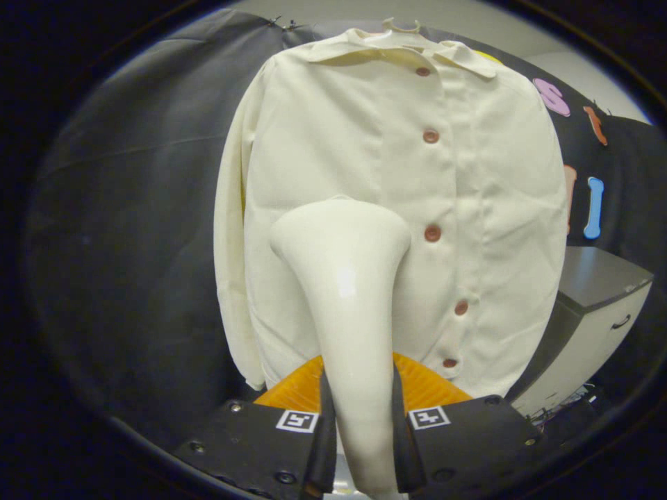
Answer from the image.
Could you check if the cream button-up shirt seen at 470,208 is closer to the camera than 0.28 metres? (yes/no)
Yes.

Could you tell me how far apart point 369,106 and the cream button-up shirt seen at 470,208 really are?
Somewhere around 0.141 metres.

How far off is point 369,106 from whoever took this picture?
0.167 metres or so.

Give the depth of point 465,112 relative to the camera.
The camera is 0.151 metres from point 465,112.

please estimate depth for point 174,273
0.304 metres.

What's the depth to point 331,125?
Approximately 0.177 metres.

